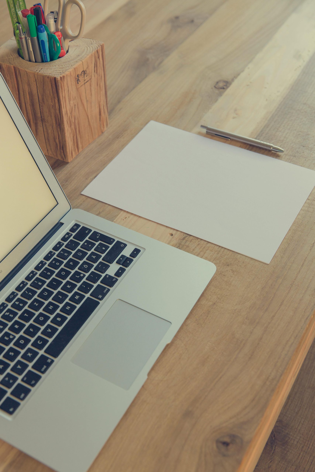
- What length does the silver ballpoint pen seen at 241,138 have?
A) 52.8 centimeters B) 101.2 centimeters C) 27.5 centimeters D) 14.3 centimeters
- D
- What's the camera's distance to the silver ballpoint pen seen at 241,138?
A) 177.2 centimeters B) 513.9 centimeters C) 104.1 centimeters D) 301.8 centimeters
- C
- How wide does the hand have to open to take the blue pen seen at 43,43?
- 1.3 centimeters
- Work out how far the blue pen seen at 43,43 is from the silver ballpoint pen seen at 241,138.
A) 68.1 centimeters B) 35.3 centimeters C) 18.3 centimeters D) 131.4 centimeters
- B
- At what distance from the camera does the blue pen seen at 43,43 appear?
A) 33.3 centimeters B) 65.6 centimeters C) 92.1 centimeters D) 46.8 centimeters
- C
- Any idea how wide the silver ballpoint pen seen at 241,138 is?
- 1.0 centimeters
